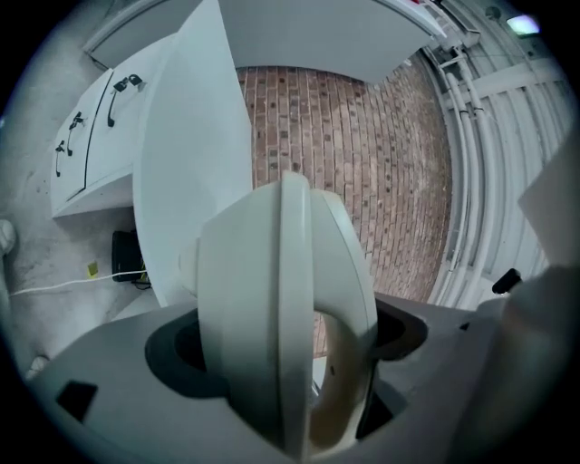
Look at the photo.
Which is more close to camera, the point at (410,228) or the point at (385,135)?
The point at (385,135).
Who's closer to the camera, the point at (186,189) or the point at (329,167)?
The point at (186,189).
The point at (345,180): less than 300 mm from camera? Reply YES or NO.
NO.
So how far away from us is the point at (257,185) in this picture?
657 mm.
Has the point at (396,163) got more than 500 mm of space between it and the camera? Reply YES or NO.
YES.
In three-dimensional space, how far apart are the point at (396,163) and the point at (329,167)?
494 mm.
